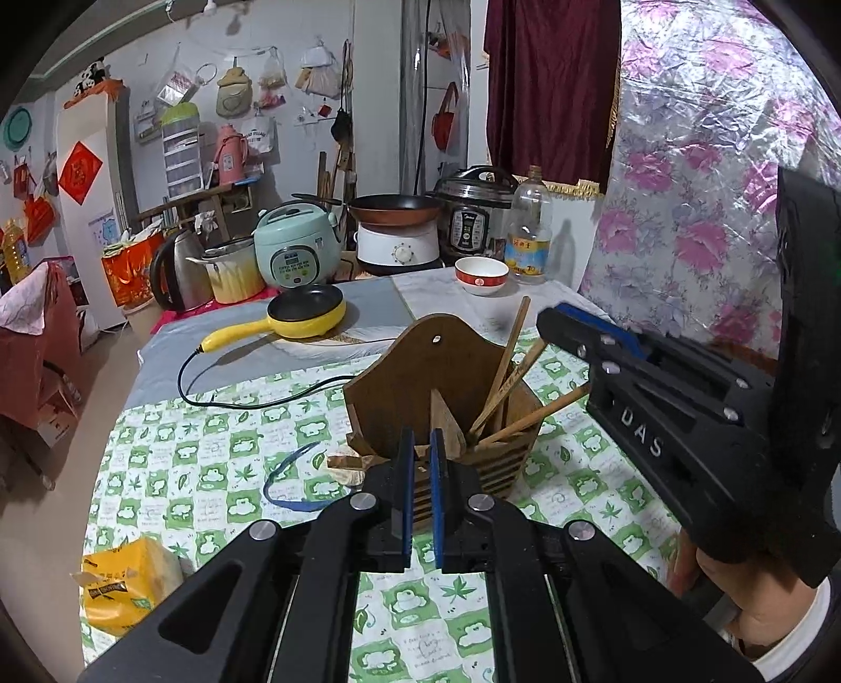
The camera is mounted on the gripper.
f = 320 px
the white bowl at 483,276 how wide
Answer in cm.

11.2 cm

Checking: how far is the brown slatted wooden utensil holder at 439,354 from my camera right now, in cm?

24.8 cm

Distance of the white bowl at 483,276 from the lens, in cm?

65.5 cm

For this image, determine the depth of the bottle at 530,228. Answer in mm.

694 mm

